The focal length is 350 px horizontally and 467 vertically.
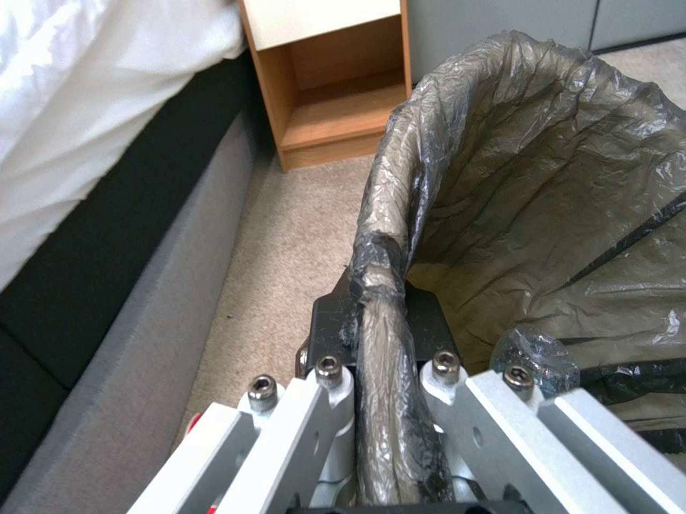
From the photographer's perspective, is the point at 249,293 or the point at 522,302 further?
the point at 249,293

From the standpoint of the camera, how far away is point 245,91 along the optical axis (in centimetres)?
87.7

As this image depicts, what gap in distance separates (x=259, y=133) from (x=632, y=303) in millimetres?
979

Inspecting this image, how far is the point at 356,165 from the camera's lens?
942 millimetres

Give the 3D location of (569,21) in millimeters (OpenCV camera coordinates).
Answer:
(649, -517, 995)

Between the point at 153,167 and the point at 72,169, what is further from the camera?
the point at 153,167

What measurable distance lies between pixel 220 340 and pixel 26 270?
33.6cm

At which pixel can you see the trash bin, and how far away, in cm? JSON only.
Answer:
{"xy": [542, 200], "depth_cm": 19.0}

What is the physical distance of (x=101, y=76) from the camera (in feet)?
1.47

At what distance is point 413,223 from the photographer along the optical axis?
136 mm

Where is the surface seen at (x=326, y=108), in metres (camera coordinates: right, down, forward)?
(-0.048, -0.343, 1.042)

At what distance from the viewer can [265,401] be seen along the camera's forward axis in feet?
0.30

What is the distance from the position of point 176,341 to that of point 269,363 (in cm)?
16.1

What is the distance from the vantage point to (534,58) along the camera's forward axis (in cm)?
15.8

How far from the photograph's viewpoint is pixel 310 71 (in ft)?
3.69

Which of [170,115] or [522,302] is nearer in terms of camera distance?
[522,302]

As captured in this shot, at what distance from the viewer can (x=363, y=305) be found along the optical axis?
109 mm

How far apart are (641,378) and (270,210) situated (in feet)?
2.67
